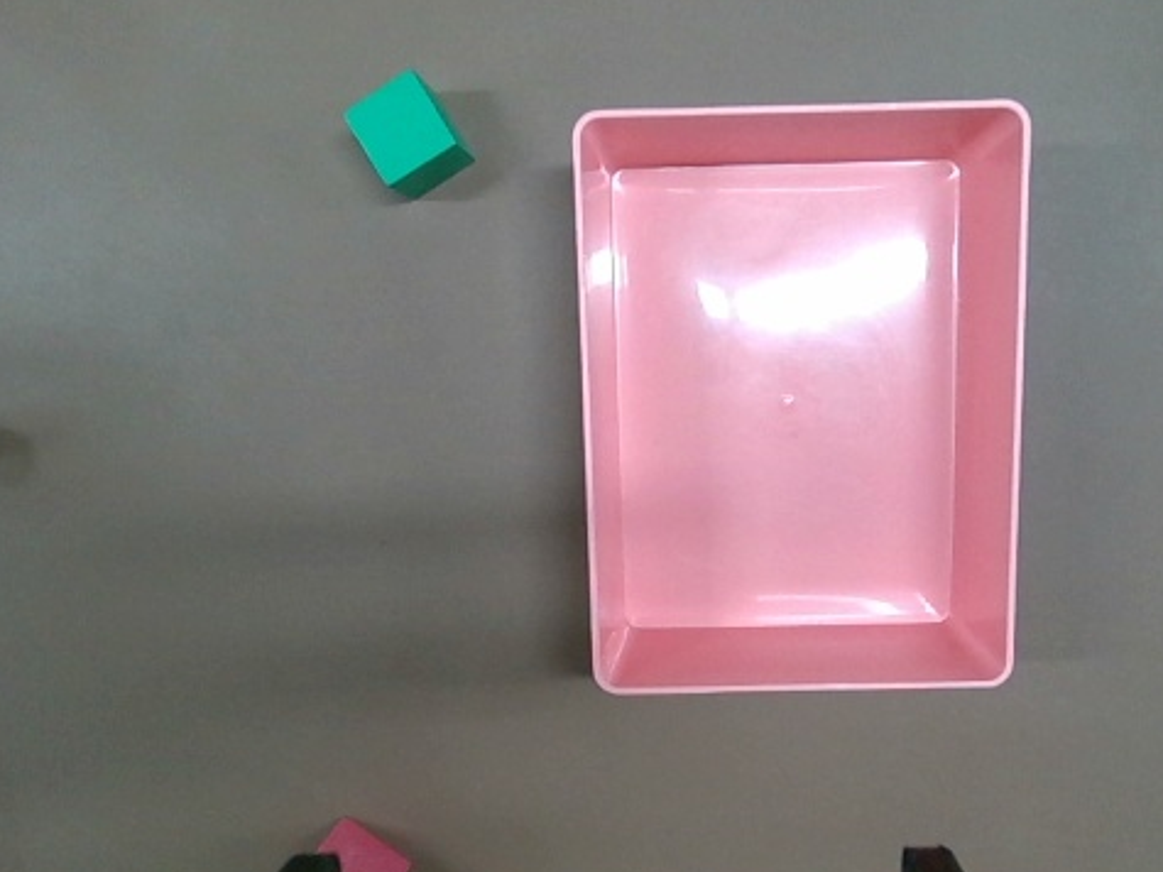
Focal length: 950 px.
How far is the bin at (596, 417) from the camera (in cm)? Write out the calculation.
True size ≈ 32.6 cm
Edges: (801, 106), (810, 689)
Size in pixels = √((810 − 801)² + (689 − 106)²) = 583 px
Depth = focal length × true size ÷ size in pixels = 950 × 32.6 ÷ 583 = 53.1 cm
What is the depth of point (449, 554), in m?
0.64
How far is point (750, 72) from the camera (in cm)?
57.9
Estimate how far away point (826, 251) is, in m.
0.60
